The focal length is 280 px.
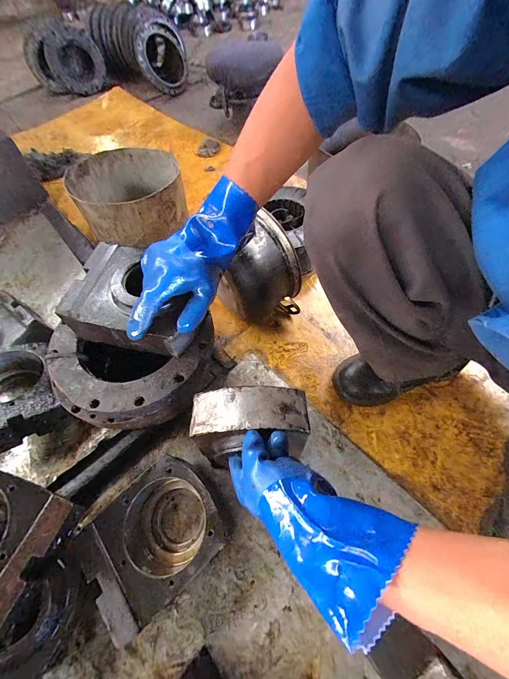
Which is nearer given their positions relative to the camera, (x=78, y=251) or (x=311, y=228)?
(x=311, y=228)

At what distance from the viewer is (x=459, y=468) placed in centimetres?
49.2

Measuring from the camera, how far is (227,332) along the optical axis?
662mm

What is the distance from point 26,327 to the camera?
593 millimetres

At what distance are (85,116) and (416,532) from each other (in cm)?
202.7

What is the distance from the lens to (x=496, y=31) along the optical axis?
0.611ft

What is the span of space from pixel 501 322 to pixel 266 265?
0.380 meters

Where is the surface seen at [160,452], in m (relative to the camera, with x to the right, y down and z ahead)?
(-0.179, 0.215, 0.531)

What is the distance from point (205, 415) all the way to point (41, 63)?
2.083m

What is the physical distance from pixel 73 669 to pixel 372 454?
1.805ft

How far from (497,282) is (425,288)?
0.056 meters

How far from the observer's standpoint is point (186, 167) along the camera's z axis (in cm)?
112.7

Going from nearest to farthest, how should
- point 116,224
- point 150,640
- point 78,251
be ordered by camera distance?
1. point 150,640
2. point 116,224
3. point 78,251

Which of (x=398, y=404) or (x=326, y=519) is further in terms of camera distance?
(x=398, y=404)

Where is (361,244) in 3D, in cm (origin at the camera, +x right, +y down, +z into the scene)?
(10.0, -8.8, 26.0)

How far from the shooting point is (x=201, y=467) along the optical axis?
0.512 metres

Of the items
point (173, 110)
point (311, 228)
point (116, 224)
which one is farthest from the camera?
point (173, 110)

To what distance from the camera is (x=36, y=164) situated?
1050mm

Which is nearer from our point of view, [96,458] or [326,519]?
[326,519]

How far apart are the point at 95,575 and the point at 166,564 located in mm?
94

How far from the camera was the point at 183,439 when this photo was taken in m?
0.542

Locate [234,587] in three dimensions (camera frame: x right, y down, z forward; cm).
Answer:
(-3.0, 38.2, 43.0)

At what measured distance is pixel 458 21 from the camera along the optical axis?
18.2 centimetres
